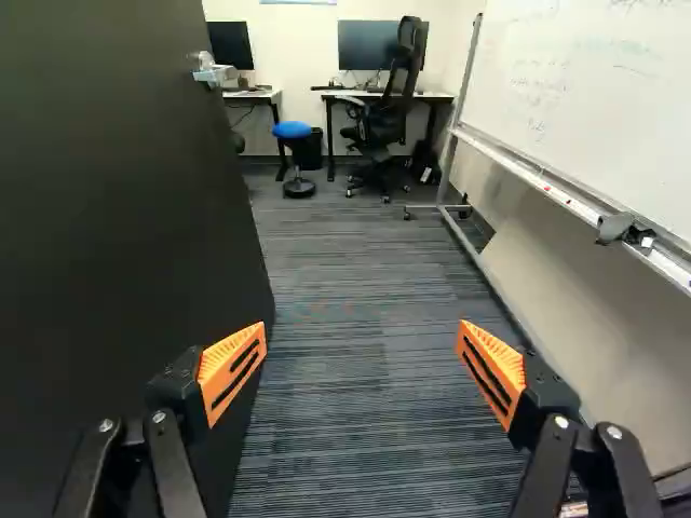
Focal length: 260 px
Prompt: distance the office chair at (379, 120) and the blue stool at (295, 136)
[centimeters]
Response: 69.1 centimeters

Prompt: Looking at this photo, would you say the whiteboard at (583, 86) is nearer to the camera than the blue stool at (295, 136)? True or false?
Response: true

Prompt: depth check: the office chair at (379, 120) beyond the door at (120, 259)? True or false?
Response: true

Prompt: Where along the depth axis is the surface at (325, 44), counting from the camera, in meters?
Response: 2.495 meters

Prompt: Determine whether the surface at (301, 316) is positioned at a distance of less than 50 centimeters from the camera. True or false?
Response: false

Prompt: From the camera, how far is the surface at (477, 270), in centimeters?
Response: 162.2 centimeters

